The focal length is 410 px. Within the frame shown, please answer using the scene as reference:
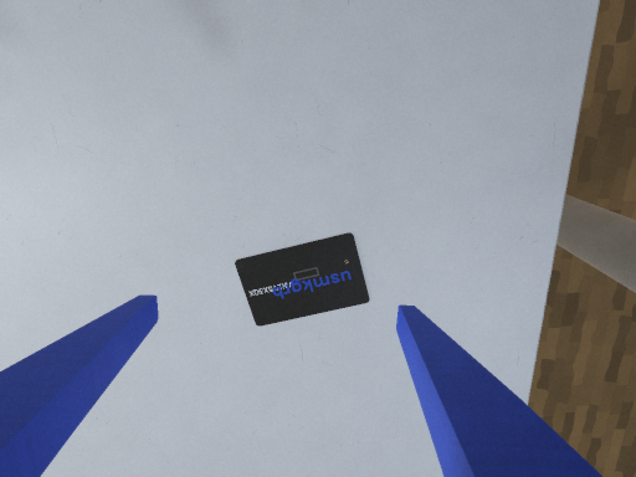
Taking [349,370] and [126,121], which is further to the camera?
[349,370]

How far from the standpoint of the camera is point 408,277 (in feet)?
0.940

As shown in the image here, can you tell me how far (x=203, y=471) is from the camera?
1.143 ft

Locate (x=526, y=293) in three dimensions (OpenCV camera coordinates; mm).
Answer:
(145, 39, 286)

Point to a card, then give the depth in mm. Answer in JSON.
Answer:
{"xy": [303, 280], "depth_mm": 290}

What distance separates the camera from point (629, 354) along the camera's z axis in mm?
1053

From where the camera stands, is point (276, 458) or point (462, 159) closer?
point (462, 159)

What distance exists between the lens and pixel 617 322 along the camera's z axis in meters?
1.028

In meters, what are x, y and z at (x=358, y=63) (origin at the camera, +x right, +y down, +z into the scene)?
(0.024, -0.105, 0.247)

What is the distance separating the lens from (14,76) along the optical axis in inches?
10.18

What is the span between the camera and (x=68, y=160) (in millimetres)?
273

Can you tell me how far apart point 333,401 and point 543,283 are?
17.7cm

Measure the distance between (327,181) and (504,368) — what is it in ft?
0.630

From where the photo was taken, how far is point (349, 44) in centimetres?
24.4

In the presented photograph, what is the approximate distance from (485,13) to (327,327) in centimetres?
22.5

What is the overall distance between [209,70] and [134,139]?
0.221ft

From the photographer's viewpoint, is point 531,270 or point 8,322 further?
point 8,322

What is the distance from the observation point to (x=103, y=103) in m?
0.261
